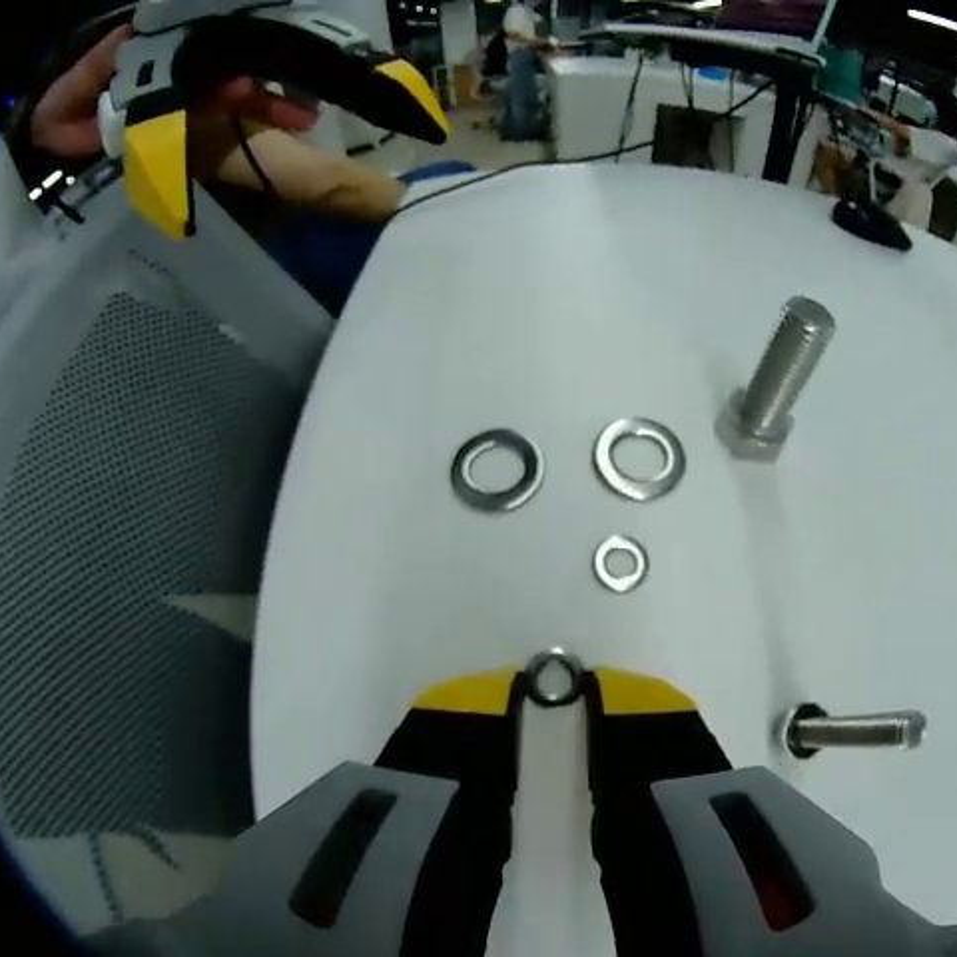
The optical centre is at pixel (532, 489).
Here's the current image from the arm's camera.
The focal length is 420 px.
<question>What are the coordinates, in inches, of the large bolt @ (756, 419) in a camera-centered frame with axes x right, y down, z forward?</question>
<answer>(3.3, -1.0, 5.7)</answer>
